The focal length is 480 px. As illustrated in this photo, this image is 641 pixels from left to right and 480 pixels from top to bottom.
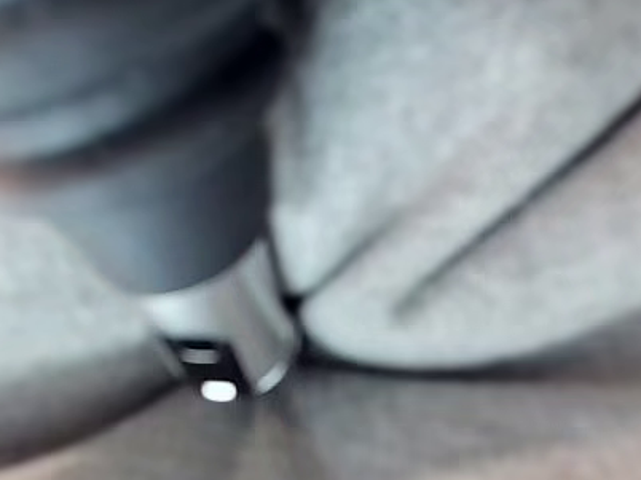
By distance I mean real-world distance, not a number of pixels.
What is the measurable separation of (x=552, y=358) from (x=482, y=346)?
0.037 feet

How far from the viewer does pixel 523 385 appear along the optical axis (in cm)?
9.2

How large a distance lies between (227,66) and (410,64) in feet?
0.123

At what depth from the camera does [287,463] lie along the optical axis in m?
0.089

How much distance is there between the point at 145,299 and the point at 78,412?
0.034m

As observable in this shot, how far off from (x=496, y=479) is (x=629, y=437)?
2.1 centimetres

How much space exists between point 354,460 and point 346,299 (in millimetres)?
29

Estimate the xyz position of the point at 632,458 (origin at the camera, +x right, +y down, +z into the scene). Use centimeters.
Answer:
(4.8, 3.4, 8.5)

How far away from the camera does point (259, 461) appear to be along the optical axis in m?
0.089

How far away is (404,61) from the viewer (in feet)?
0.273

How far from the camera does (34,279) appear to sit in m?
0.074

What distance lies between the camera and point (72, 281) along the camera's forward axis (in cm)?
7.6

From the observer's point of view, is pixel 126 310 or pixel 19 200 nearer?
pixel 19 200

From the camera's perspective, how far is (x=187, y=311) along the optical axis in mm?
77

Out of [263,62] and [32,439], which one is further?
[32,439]

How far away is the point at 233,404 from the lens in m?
0.097

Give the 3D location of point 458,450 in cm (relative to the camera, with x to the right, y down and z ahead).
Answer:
(2.3, 3.6, 8.8)

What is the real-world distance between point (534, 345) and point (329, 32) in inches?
2.60

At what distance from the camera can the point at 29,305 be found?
7.6cm

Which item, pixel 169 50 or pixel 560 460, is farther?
pixel 560 460

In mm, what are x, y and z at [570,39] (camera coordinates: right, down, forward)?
(40, -33, 83)
